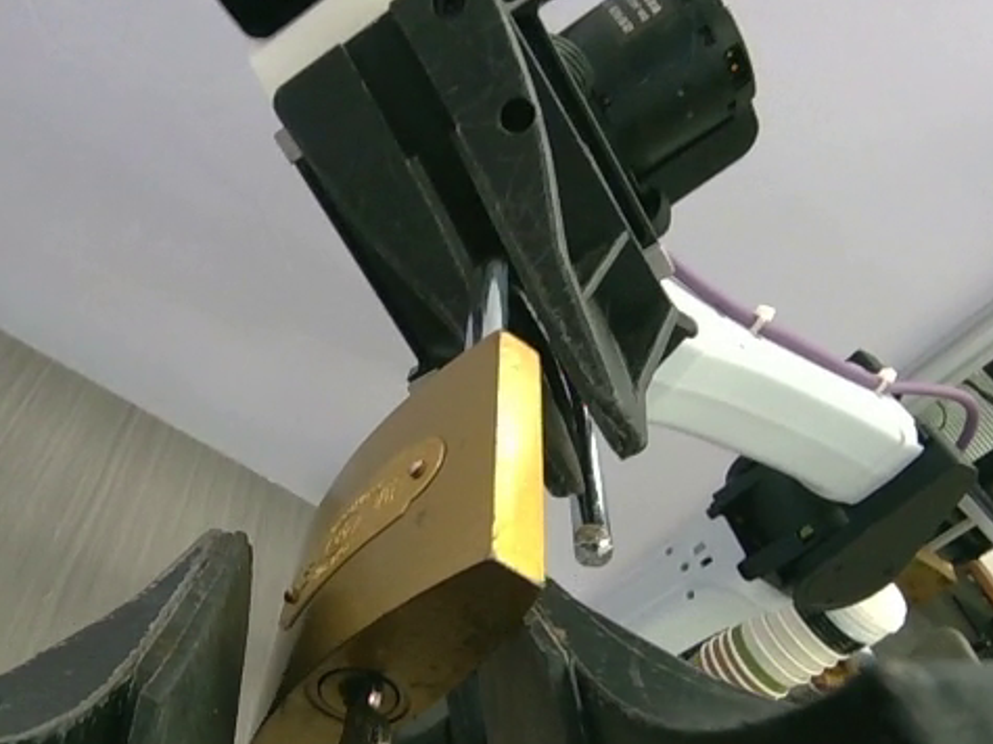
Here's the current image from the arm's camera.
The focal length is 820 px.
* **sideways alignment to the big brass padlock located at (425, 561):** Right: 1 cm.
